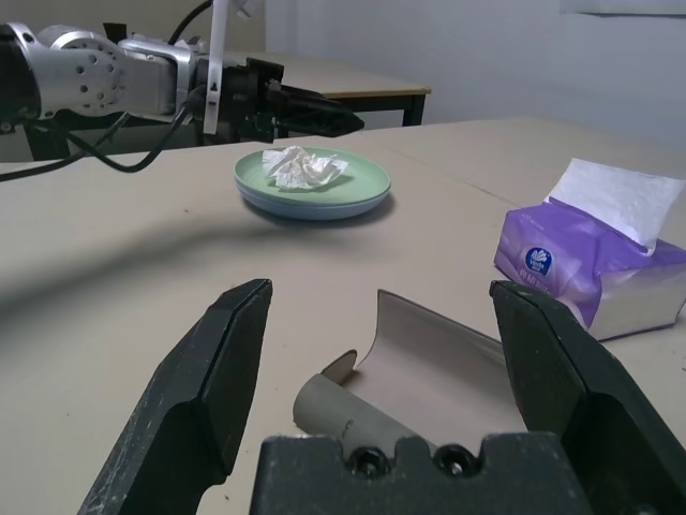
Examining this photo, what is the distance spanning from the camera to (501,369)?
23.6 centimetres

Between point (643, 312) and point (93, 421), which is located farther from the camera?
point (643, 312)

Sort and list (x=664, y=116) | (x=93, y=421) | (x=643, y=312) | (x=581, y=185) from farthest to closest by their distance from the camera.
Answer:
(x=664, y=116) → (x=581, y=185) → (x=643, y=312) → (x=93, y=421)

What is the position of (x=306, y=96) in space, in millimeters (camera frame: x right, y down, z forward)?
(-28, -135, 358)

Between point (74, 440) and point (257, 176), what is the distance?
36.5 centimetres

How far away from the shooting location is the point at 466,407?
251mm

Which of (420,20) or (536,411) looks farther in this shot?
(420,20)

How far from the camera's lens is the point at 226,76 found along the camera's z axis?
0.33m

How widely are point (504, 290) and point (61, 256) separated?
1.230 feet

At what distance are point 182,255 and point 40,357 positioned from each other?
0.471 ft

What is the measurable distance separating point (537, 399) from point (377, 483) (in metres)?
0.06

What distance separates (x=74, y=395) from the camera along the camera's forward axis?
9.30 inches

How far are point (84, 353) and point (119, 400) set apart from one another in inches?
2.03

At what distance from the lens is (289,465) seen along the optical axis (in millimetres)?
59

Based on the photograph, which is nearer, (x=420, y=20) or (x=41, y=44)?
(x=41, y=44)

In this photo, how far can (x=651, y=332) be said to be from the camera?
13.16 inches

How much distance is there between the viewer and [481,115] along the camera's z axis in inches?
68.33

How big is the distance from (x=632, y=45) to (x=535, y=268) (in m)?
1.31

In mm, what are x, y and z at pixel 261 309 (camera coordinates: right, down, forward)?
(-21, 15, 113)

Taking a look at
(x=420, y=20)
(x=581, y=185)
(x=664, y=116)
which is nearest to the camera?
(x=581, y=185)

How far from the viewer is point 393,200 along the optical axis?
1.761ft

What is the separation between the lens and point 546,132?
0.98 metres

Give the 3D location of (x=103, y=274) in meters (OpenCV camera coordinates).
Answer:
(-0.194, 0.016, 0.343)
